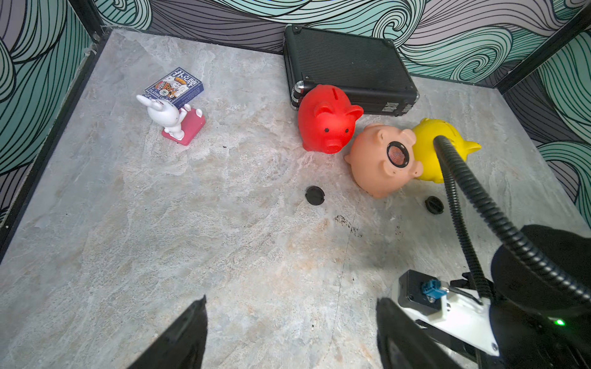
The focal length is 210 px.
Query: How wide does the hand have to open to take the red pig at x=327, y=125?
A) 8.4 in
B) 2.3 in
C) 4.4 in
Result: C
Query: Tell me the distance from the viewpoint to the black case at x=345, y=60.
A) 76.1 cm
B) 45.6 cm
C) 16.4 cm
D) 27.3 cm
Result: B
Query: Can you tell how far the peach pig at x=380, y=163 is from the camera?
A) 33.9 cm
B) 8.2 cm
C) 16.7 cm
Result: A
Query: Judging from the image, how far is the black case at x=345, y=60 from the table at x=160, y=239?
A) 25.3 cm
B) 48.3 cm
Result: B
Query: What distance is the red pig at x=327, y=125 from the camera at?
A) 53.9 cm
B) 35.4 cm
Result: B
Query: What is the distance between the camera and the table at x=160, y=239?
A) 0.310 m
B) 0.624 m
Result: A
